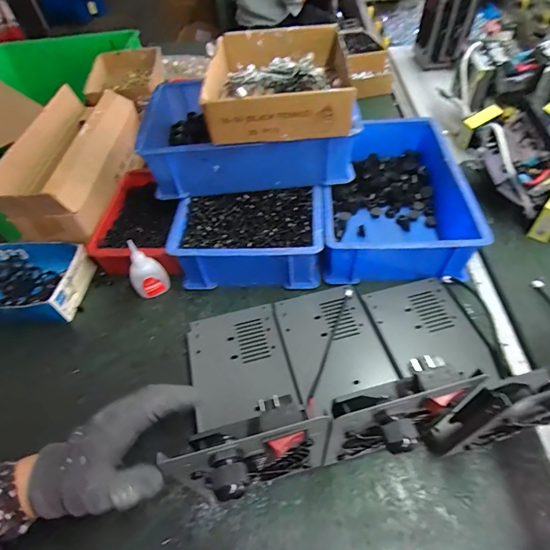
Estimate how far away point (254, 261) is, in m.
0.47
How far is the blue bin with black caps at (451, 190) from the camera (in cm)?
55.5
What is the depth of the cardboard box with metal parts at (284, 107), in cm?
48.1
